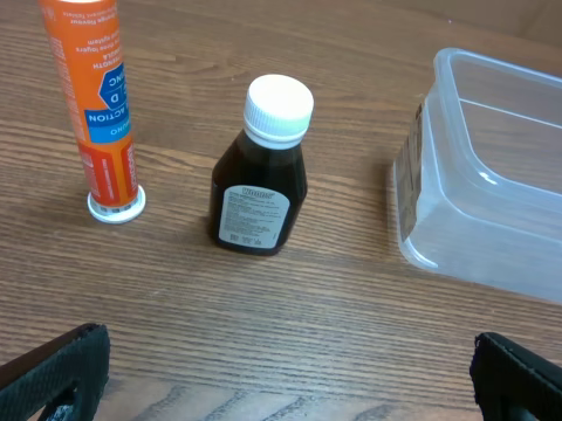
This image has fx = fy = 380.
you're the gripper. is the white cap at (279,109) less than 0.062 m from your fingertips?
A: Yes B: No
B

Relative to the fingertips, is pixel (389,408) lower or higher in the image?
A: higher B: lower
B

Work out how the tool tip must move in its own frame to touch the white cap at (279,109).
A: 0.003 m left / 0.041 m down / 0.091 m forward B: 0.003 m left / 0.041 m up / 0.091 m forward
B

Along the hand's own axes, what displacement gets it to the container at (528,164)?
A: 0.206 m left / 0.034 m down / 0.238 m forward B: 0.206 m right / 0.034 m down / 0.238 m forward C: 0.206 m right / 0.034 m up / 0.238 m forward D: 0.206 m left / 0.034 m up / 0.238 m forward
B

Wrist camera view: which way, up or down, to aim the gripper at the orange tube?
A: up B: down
A

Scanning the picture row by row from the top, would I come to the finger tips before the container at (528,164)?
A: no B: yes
A

